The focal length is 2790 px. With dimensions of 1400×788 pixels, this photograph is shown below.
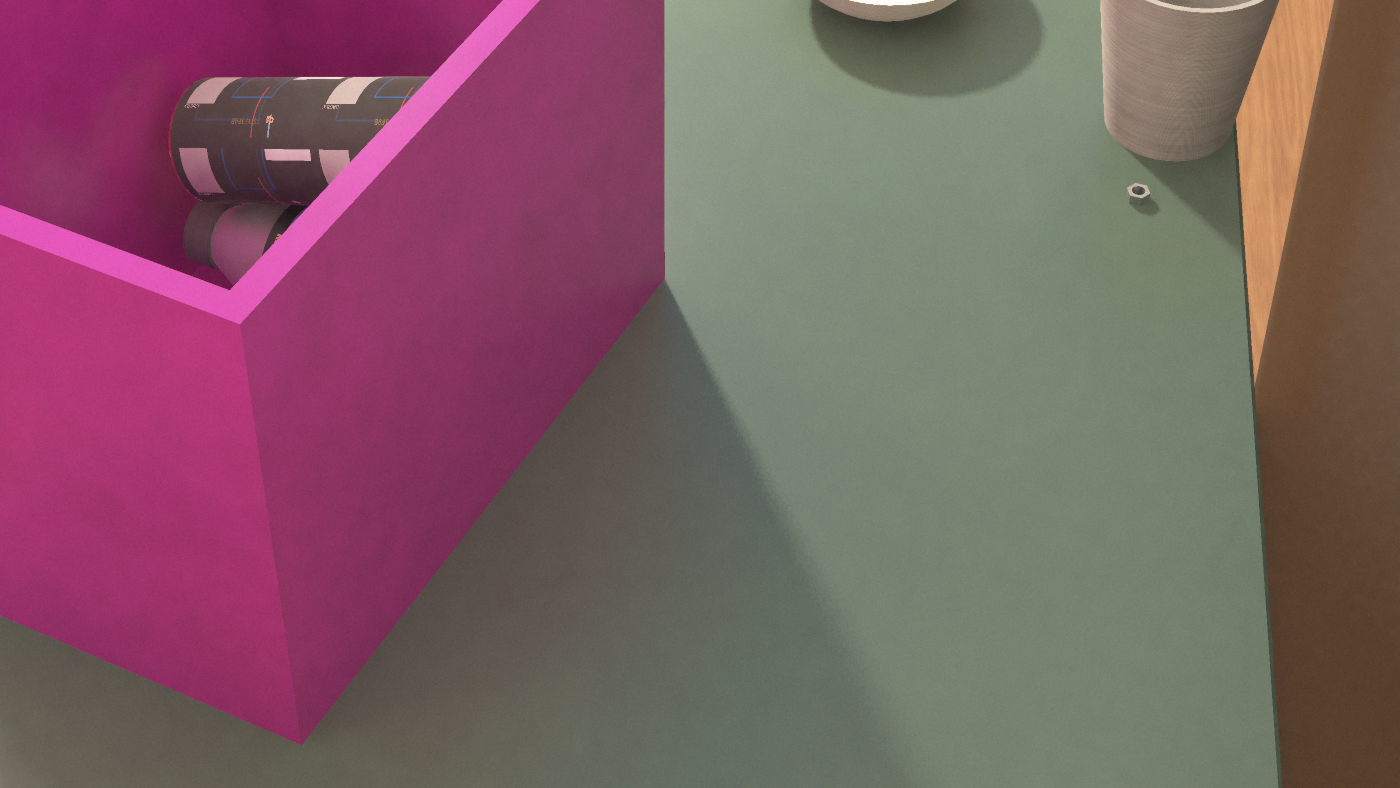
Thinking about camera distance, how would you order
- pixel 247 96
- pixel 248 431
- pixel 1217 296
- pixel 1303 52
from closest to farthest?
pixel 248 431
pixel 247 96
pixel 1217 296
pixel 1303 52

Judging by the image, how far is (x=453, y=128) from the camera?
3.315 feet

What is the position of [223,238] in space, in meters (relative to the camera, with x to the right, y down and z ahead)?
(-0.203, -0.066, 1.189)

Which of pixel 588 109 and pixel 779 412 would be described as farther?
pixel 779 412

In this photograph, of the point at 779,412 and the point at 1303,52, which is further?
the point at 1303,52

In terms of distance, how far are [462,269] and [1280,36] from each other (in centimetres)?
160.1

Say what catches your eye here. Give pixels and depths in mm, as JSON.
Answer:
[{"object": "nut", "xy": [1137, 194], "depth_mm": 1304}]

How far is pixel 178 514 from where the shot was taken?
1.004m

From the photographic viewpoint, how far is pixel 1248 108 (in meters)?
2.437

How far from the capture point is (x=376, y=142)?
0.981m

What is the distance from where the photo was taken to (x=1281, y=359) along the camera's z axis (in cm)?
203.5

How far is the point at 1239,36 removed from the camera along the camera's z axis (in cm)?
126.2

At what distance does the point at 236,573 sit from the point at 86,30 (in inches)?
9.70

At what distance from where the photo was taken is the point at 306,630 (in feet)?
3.404

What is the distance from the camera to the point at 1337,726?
1.695 metres

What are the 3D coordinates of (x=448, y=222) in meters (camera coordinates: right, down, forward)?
(-0.093, -0.063, 1.033)

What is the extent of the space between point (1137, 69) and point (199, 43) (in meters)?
0.425
